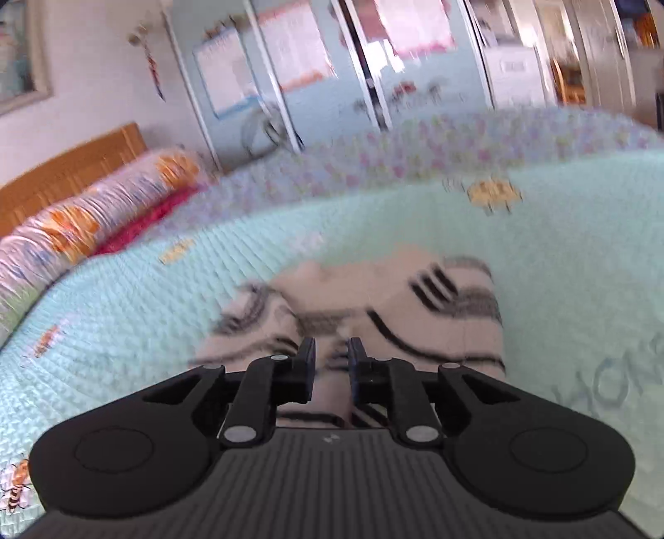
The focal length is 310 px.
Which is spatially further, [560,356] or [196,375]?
[560,356]

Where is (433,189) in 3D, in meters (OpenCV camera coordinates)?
(0.150, -0.123, 0.443)

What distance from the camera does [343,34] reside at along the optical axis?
1568 mm

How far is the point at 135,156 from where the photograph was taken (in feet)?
4.53

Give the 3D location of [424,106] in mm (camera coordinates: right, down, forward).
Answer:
(581, -1058, 1732)

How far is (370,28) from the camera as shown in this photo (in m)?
1.50

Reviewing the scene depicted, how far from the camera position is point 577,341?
15.4 centimetres

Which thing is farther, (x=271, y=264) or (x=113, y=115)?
(x=113, y=115)

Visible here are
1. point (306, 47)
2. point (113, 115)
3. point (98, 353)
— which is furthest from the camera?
point (306, 47)

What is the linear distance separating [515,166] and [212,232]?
0.59m

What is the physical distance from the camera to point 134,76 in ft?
4.71

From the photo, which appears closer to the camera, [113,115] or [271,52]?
[113,115]

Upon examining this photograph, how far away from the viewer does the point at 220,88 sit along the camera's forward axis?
192.1 cm

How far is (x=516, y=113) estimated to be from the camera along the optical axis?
780 mm

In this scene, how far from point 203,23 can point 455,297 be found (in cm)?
259.0

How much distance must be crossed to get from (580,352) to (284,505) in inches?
7.78

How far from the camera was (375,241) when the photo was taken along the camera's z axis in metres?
0.36

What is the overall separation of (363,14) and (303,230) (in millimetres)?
1868

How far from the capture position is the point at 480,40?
53.61 inches

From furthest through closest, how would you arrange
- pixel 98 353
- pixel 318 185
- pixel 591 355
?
pixel 318 185, pixel 98 353, pixel 591 355

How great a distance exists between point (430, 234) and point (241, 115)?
85.74 inches

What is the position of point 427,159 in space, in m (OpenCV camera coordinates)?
(0.197, -0.236, 0.605)

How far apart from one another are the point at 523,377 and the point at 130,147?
1877 millimetres
